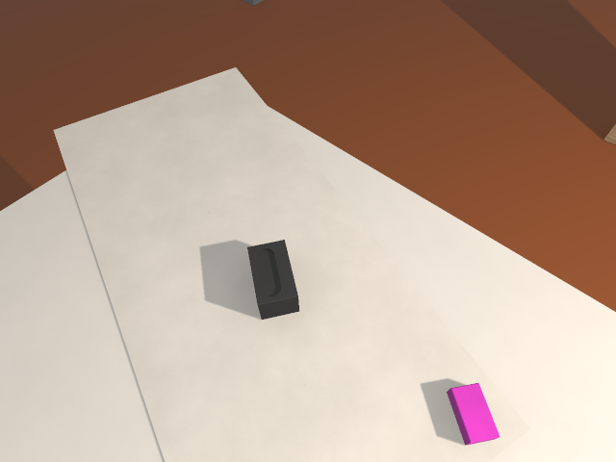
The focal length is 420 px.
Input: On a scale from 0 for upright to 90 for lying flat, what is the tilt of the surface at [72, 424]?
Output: roughly 90 degrees
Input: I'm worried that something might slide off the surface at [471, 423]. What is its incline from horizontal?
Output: roughly 0 degrees
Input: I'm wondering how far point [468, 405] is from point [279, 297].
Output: roughly 196 mm
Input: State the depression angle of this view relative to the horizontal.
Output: roughly 55 degrees
